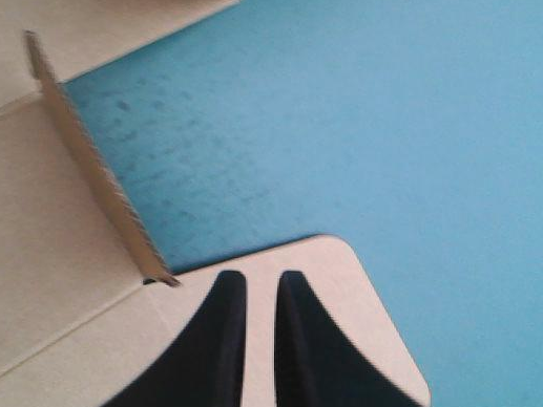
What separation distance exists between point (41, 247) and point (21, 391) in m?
0.06

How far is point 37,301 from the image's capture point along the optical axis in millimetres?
231

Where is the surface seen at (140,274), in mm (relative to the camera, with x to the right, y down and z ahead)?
(-62, 33, 245)

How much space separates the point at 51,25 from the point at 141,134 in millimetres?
61

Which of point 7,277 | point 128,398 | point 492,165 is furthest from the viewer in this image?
point 492,165

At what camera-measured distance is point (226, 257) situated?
0.849 ft

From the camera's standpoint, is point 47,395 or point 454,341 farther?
point 454,341

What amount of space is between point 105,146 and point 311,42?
0.380 feet

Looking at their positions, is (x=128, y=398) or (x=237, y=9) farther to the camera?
(x=237, y=9)

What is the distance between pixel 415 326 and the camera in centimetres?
29.6

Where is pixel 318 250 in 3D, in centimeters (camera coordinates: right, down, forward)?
(2.5, 2.4, 27.3)

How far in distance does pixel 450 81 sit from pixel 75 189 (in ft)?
0.68

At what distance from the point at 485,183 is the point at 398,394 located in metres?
0.25

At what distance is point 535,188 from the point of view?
1.030ft

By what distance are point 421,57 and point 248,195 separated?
0.406 feet

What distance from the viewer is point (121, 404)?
69mm

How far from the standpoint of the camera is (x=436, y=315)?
0.30m

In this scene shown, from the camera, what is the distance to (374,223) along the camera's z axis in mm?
283

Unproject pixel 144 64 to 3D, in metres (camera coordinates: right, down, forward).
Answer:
(-0.060, -0.065, 0.239)

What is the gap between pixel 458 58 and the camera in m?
0.29

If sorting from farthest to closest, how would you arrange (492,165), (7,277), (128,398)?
(492,165) > (7,277) > (128,398)

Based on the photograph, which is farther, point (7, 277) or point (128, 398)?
point (7, 277)

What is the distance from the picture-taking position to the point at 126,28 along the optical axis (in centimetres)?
23.5
